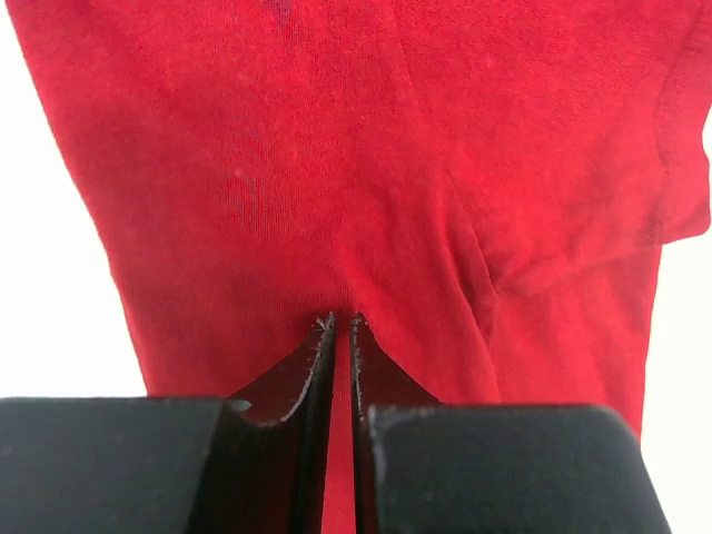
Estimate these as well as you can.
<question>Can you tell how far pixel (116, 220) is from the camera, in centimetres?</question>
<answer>12.7</answer>
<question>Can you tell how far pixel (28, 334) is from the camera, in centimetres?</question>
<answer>13.4</answer>
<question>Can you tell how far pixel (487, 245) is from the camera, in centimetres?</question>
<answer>16.7</answer>
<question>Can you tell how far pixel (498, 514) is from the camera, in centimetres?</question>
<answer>3.1</answer>
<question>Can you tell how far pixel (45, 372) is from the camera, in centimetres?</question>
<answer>13.7</answer>
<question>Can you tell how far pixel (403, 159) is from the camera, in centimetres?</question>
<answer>15.0</answer>
